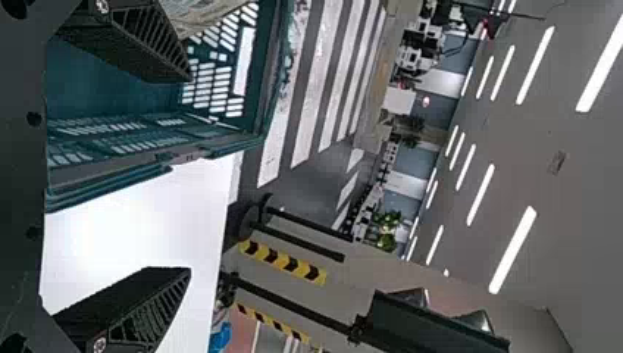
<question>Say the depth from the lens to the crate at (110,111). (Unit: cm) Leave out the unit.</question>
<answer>38.3</answer>
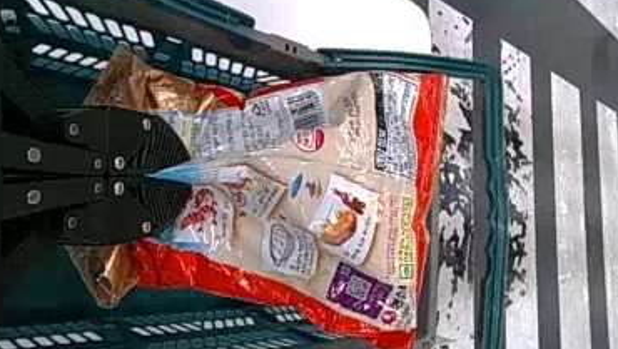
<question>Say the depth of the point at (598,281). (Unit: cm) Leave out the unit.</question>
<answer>296.6</answer>
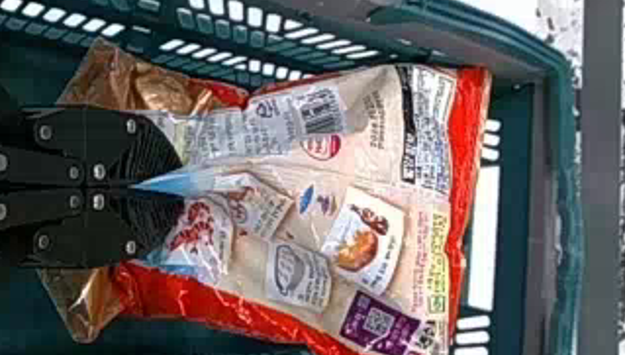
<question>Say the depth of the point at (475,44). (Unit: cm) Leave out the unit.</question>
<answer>20.7</answer>
